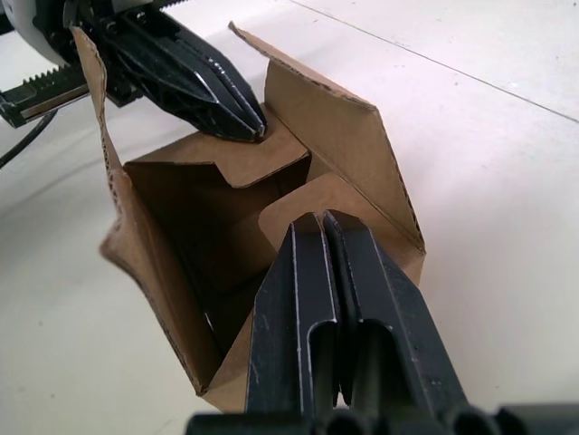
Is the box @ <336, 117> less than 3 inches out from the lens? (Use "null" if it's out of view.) nope
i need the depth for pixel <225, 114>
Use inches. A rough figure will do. 5
